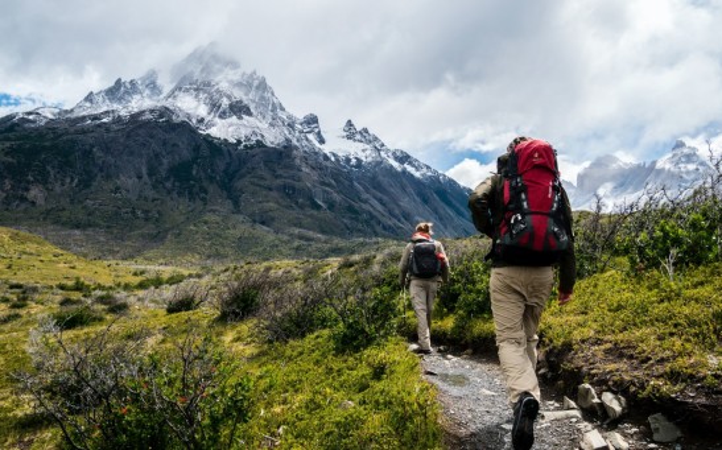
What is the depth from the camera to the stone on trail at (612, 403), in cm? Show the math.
Edges: (610, 391), (610, 419)
Real size parallel to the image plane ≈ 32.0 cm
Size in the image = 419 − 391 = 28 px
Focal length ≈ 450 px
Depth = focal length × real size ÷ size in the image = 450 × 32.0 ÷ 28 = 514.3 cm
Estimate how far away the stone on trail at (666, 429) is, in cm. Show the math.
Edges: (650, 430), (680, 430)
Real size parallel to the image plane ≈ 30.5 cm
Size in the image = 680 − 650 = 30 px
Depth = focal length × real size ÷ size in the image = 450 × 30.5 ÷ 30 = 457.5 cm
